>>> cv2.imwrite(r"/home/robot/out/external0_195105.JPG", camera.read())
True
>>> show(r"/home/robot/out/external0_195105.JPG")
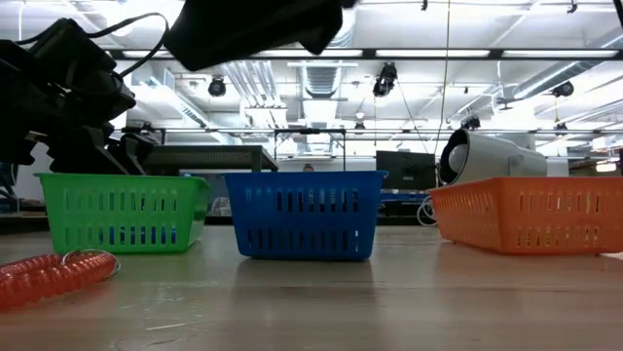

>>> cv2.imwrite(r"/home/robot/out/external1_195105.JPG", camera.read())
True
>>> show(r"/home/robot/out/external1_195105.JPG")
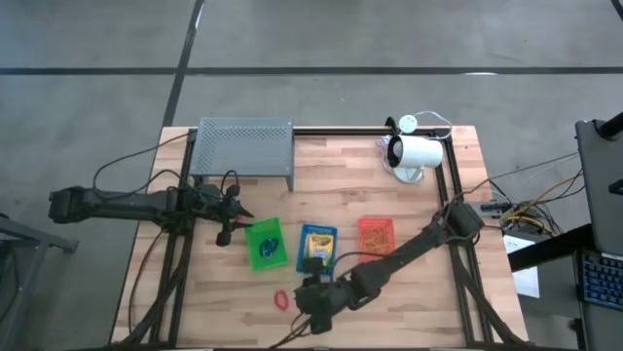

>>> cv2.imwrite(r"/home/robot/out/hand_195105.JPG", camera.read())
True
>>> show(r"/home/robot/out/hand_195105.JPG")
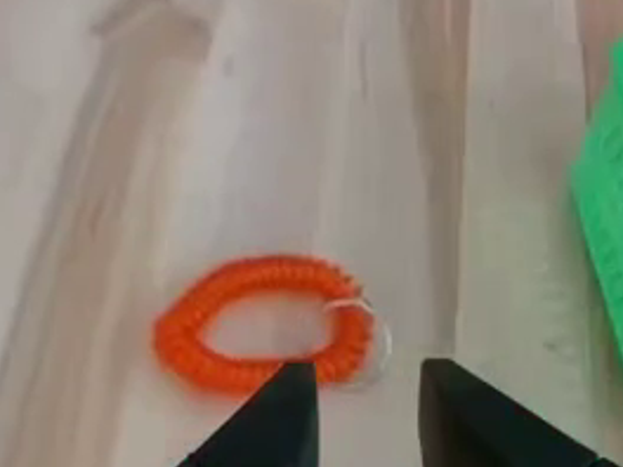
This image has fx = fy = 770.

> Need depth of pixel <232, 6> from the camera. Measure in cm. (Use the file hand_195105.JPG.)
27.2
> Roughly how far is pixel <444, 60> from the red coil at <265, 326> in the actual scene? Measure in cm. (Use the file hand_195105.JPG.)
12.4
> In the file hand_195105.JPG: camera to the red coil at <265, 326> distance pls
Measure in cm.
21.6
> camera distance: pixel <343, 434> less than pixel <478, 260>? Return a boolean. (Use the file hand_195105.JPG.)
true
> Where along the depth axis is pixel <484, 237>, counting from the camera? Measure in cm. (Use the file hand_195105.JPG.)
24.6
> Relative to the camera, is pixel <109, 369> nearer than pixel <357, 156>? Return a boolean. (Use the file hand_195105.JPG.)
true
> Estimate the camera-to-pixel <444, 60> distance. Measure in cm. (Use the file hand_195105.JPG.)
27.9
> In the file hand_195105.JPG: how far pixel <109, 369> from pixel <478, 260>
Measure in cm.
11.6
